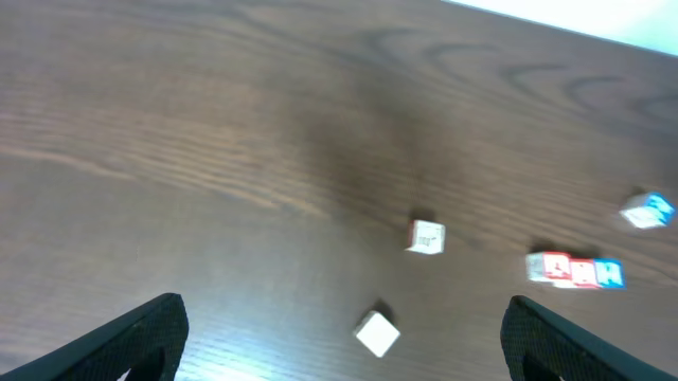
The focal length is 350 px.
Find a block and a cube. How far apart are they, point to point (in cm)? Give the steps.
Block: at (377, 333), depth ≈ 33.4 cm
Cube: at (549, 262), depth ≈ 37.4 cm
Offset in the image plane ≈ 20.1 cm
Depth offset = 37.4 − 33.4 = 4.0 cm
Straight-line distance = √(offset in the image plane² + depth offset²) = √(20.1² + 4.0²) = 20.5 cm
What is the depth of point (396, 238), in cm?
39.2
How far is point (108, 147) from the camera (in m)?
0.381
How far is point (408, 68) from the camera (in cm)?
45.7
